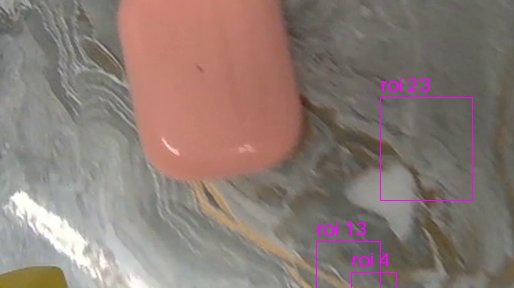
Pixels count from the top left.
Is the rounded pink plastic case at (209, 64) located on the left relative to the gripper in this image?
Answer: yes
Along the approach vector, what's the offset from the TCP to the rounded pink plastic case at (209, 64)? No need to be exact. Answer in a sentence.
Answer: Ignoring sideways offset, the rounded pink plastic case at (209, 64) is ahead of the fingertips along the tool axis by 2 in.
